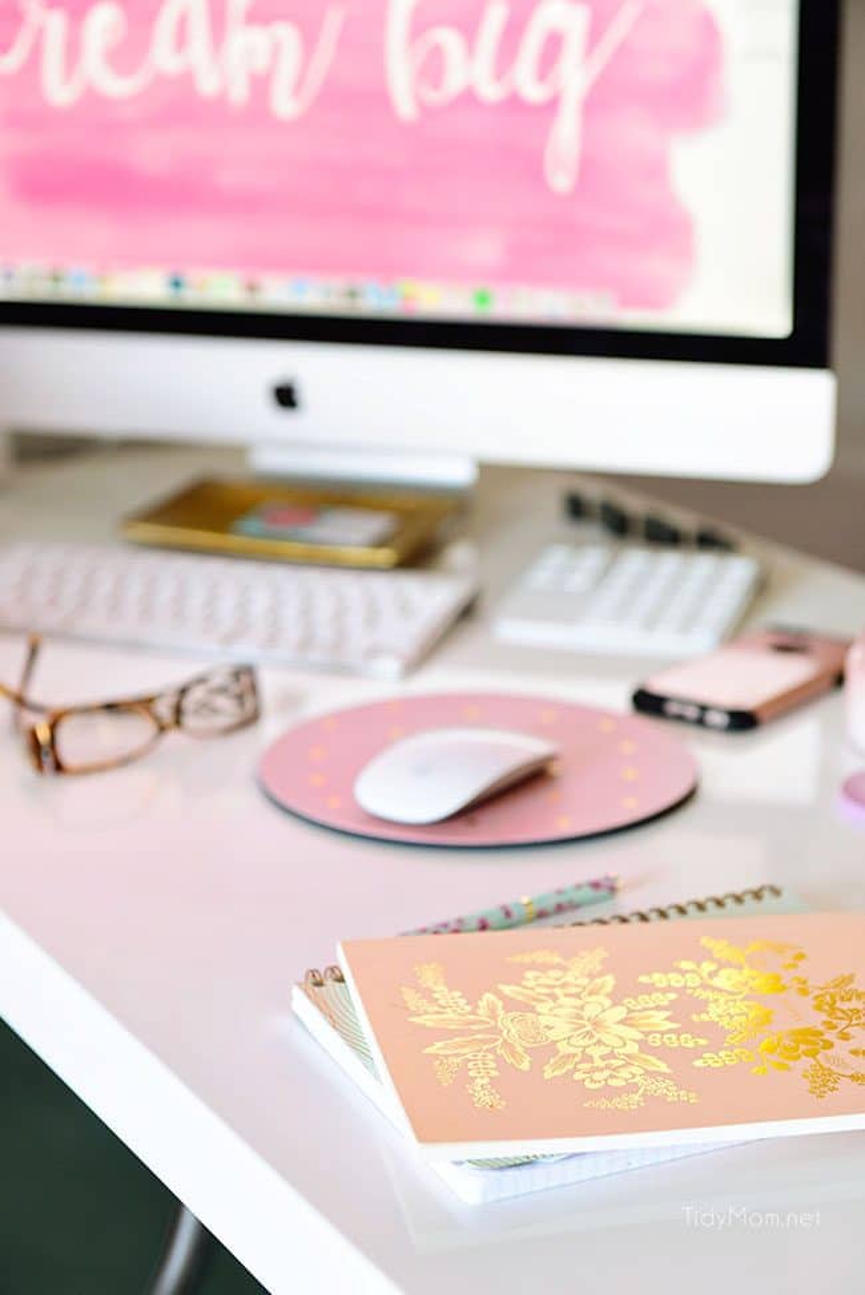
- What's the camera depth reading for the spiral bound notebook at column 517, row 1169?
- Looks like 1.07 m.
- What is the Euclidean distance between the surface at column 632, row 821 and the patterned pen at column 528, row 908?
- ~0.11 m
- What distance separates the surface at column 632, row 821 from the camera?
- Depth: 1.33 m.
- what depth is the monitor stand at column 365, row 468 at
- The camera is 1.84 m from the monitor stand at column 365, row 468.
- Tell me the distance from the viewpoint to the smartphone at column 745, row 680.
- Maybe 1.48 m.
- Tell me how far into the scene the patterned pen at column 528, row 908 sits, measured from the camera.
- The depth is 1.23 m.
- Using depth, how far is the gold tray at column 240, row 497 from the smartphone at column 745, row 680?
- About 0.47 m, straight-line.
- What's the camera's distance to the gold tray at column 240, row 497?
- Roughly 1.82 m.
